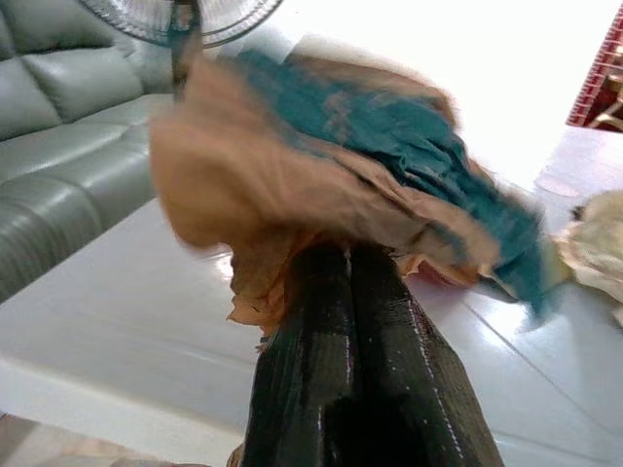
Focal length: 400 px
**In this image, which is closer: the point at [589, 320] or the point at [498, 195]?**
The point at [498, 195].

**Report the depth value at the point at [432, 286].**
Roughly 26 cm.

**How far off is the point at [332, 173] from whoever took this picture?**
Roughly 8 cm.

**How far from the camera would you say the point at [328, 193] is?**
Roughly 8 cm.

